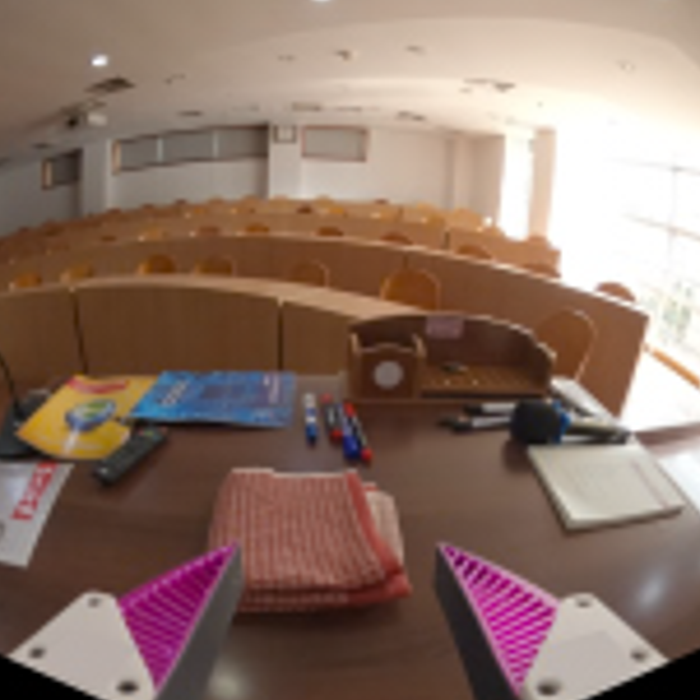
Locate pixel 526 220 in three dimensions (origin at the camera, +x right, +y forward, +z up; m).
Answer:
(2.845, 5.947, 2.181)

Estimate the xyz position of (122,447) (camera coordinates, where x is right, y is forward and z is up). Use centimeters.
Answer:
(-33.6, 52.0, -13.5)

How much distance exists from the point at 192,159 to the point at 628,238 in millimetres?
6872

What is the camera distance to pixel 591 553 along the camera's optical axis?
39.2cm

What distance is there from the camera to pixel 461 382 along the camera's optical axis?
75.4 centimetres

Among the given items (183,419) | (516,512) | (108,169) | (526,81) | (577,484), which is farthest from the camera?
(108,169)

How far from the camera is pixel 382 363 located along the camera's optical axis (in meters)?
0.70

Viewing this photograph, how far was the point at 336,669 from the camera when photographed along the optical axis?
0.886 ft

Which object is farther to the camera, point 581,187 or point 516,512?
point 581,187

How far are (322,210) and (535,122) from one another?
3130mm

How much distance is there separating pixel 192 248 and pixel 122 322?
1197mm

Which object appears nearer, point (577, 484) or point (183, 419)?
point (577, 484)

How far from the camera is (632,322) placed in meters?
2.09

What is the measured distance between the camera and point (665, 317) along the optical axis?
380.6 cm

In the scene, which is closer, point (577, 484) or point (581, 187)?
point (577, 484)

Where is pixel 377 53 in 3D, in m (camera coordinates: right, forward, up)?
(0.224, 2.518, 2.349)

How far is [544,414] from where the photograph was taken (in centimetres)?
61.2

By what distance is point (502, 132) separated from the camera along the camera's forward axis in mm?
5440

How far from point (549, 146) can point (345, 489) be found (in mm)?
5983

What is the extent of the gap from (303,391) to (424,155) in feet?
23.63

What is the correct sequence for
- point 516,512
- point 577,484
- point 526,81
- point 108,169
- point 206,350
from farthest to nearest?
point 108,169, point 526,81, point 206,350, point 577,484, point 516,512

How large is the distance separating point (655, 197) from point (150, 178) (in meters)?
7.74

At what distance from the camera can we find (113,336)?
8.026 ft
